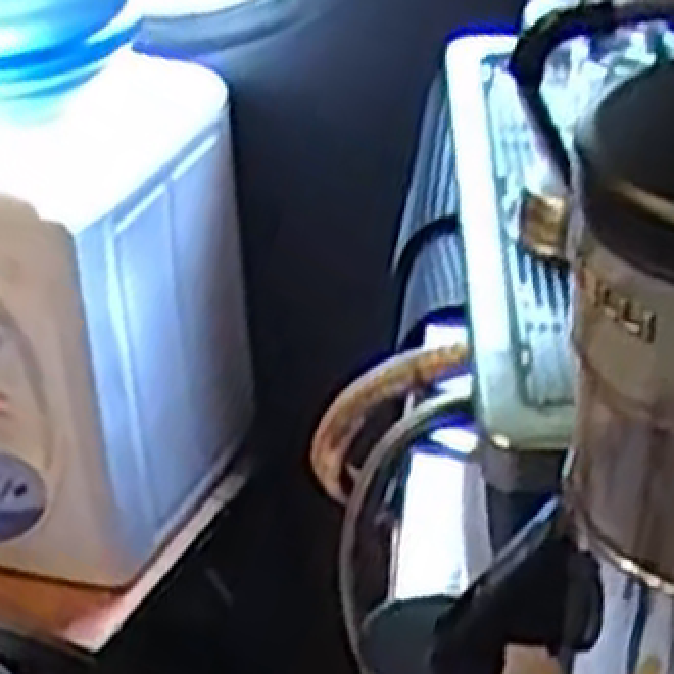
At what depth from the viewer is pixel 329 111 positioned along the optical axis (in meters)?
1.55

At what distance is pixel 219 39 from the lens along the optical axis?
1.66m

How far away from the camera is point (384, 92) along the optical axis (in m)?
1.46

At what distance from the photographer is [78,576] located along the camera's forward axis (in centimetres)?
152.4

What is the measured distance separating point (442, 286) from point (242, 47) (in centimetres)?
53.5

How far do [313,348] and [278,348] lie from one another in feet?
0.17

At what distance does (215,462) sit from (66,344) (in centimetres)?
34.8

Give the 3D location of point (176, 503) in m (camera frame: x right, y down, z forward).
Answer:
(-0.160, 0.166, 1.603)

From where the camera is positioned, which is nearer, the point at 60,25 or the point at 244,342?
the point at 60,25

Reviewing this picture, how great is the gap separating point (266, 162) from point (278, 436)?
0.33m

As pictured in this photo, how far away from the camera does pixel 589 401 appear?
50.9 centimetres

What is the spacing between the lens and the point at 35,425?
152.5cm

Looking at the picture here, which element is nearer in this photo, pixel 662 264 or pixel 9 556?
pixel 662 264

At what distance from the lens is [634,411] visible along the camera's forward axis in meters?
0.48

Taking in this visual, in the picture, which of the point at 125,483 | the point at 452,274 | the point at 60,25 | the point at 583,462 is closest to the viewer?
the point at 583,462

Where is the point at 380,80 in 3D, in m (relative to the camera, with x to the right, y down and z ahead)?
(0.039, -0.231, 1.463)

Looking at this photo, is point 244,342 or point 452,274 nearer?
point 452,274

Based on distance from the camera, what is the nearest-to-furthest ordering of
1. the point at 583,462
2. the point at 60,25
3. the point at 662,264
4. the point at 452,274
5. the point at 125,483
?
the point at 662,264, the point at 583,462, the point at 452,274, the point at 60,25, the point at 125,483

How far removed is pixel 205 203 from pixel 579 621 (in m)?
1.07

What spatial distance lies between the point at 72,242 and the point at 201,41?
406 millimetres

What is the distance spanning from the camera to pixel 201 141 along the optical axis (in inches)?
60.80

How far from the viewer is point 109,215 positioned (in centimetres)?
139.5

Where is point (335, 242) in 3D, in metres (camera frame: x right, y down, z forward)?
(-0.001, -0.095, 1.624)
